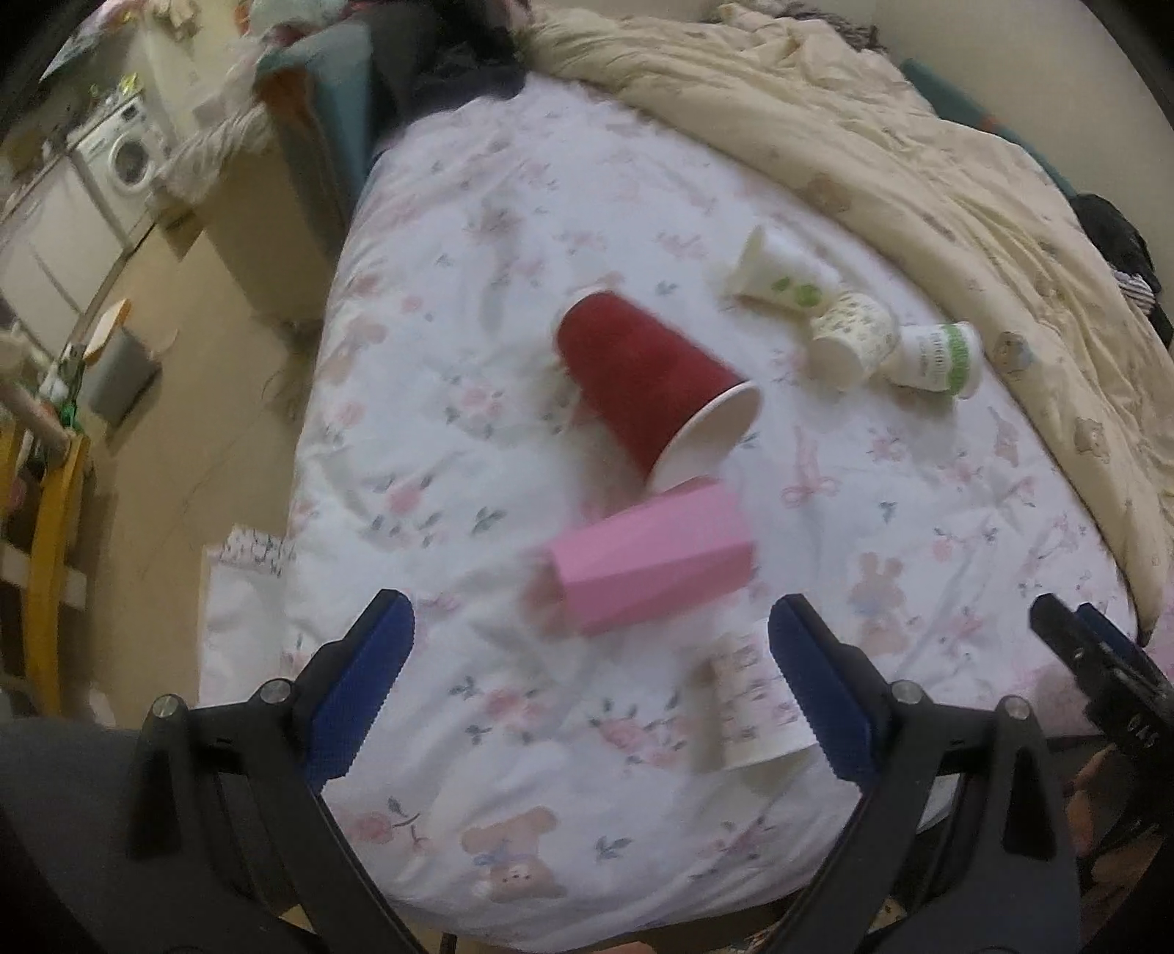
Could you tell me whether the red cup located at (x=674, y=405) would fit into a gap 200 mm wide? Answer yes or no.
yes
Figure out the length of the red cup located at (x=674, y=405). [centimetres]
13.6 cm or so.
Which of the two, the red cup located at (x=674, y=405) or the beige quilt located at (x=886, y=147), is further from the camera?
The beige quilt.
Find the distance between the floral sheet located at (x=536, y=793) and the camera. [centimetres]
I'd estimate 19.3 cm.
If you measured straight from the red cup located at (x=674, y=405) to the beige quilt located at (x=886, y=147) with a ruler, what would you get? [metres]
It's about 0.767 m.
